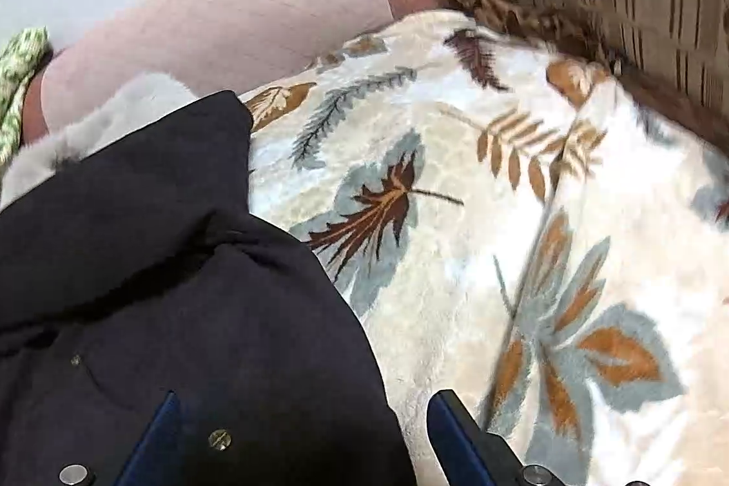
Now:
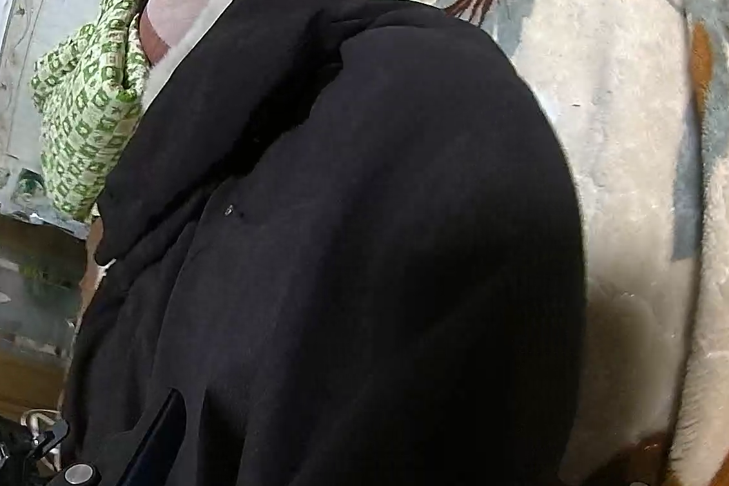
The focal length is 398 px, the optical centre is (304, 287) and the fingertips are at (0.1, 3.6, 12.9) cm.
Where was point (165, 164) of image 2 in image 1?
[20, 281]
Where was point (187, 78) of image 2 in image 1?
[62, 203]
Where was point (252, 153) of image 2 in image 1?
[104, 307]
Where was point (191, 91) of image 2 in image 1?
[63, 222]
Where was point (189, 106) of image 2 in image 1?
[58, 237]
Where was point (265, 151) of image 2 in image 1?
[118, 310]
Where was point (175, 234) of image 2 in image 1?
[9, 352]
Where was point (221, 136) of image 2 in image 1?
[83, 285]
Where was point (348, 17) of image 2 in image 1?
[232, 227]
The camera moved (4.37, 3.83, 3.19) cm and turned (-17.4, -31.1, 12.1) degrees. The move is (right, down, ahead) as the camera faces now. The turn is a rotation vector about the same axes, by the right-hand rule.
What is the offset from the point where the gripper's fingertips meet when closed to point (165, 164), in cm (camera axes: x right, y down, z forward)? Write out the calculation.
Same point in image 1: (20, 281)
Lens distortion: too large to triangulate
Depth: about 30.2 cm
Right of the camera: about -11.5 cm
Down from the camera: about -10.1 cm
Offset = (right, down, depth) - fingertips = (-11.5, -10.1, 30.2) - (0.1, 3.6, 12.9) = (-11.6, -13.7, 17.3) cm
Is that point where the fingertips would close? no
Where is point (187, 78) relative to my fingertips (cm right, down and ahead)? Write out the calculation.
Same point in image 1: (62, 203)
Lens distortion: too large to triangulate
Depth: about 26.8 cm
Right of the camera: about -9.1 cm
Down from the camera: about -16.2 cm
Offset = (right, down, depth) - fingertips = (-9.1, -16.2, 26.8) - (0.1, 3.6, 12.9) = (-9.2, -19.8, 13.9) cm
Is that point where the fingertips would close? no
